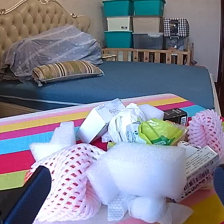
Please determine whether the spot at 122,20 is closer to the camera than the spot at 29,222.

no

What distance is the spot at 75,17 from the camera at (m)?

about 2.87 meters

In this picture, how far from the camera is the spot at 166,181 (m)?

about 0.18 meters

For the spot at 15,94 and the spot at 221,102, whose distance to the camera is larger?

the spot at 221,102

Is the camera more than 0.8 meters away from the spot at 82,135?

no

